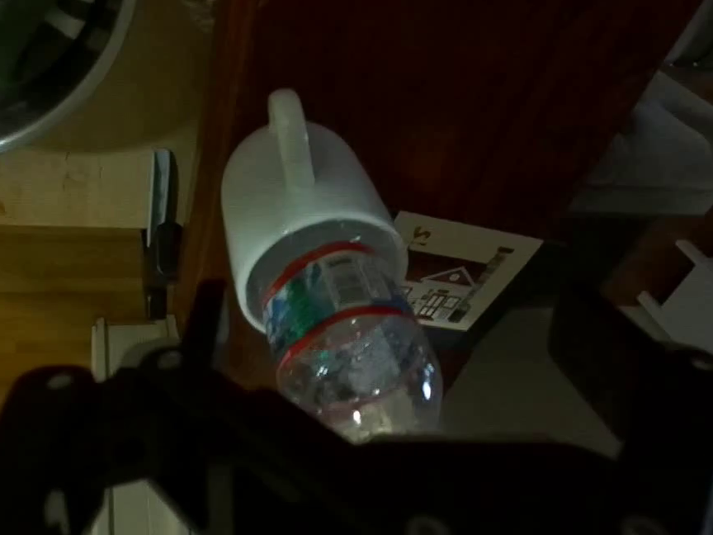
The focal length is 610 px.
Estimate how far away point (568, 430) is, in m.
1.91
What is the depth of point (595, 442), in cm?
189.2
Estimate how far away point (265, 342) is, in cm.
46.6
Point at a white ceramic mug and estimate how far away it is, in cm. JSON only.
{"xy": [296, 185], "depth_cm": 26.9}
